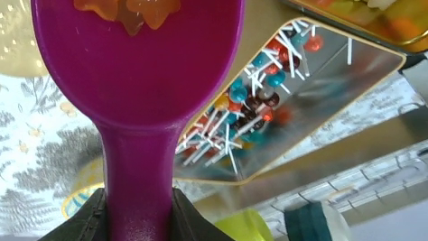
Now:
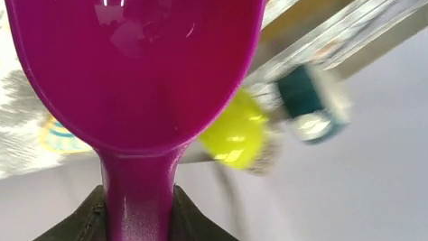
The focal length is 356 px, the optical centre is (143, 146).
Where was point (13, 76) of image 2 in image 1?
[48, 146]
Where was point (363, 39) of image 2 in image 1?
[376, 191]
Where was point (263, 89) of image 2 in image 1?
[274, 215]
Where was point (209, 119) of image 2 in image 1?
moved
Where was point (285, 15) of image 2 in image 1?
[308, 156]
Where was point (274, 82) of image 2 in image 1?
[285, 211]
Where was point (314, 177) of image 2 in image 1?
out of view
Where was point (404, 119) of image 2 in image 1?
out of view
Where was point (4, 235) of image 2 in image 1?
out of view
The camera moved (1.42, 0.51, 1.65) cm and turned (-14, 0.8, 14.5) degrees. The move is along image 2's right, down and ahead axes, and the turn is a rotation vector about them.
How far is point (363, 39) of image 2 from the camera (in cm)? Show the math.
Match in image 1: (376, 191)
Lens distortion: small
With the camera's turn undone = (376, 191) rotated by (14, -0.8, -14.5) degrees = (366, 44)
Disparity in y = 44 - 39 = 5 px, too small to triangulate
Estimated depth ≈ 48.0 cm
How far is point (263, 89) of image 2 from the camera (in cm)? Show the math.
Match in image 1: (274, 215)
Lens distortion: small
With the camera's turn undone = (274, 215) rotated by (14, -0.8, -14.5) degrees = (270, 94)
Disparity in x = 270 - 263 = 7 px, too small to triangulate
Estimated depth ≈ 49.0 cm
